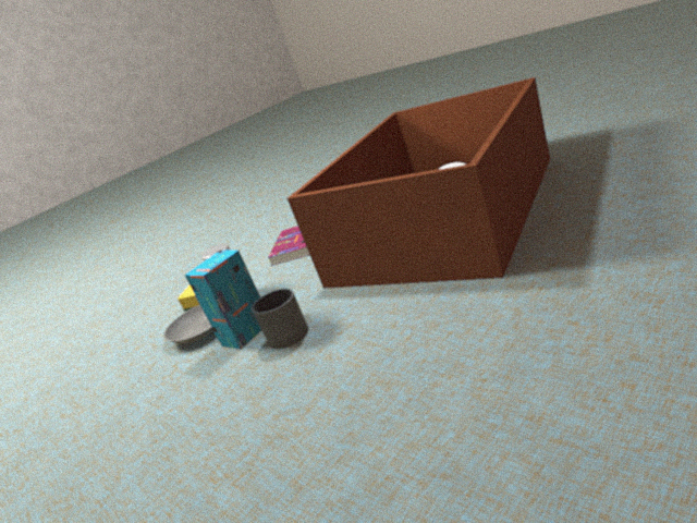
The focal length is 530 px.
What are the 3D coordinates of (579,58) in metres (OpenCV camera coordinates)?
(1.052, -0.923, 2.424)

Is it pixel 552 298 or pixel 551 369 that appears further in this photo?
pixel 552 298

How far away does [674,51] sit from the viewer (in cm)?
197.4

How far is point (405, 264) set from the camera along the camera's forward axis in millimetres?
1050

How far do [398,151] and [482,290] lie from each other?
68.1 cm

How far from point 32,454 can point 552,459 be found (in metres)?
0.90

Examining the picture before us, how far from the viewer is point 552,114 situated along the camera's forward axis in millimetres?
1777

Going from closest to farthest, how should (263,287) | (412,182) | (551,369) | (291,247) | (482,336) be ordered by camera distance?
(551,369)
(482,336)
(412,182)
(263,287)
(291,247)

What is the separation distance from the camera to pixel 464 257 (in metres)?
0.98

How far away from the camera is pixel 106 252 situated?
84.77 inches

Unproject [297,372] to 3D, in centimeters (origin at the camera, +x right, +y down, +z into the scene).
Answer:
(-8.7, 19.1, 92.1)

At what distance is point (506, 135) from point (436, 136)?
1.526 ft

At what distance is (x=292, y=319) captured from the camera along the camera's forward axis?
0.99m

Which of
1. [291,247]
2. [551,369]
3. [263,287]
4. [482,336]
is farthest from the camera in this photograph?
[291,247]

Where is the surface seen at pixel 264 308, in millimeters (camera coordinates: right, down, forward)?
(-166, 93, 1049)

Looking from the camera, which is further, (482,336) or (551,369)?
(482,336)

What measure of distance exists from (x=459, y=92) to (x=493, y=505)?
7.888ft

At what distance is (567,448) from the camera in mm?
602

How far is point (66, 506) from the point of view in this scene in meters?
0.81

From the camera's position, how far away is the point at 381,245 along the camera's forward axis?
3.451 feet

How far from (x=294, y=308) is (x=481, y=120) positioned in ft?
2.58

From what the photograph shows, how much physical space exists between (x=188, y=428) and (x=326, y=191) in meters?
0.50
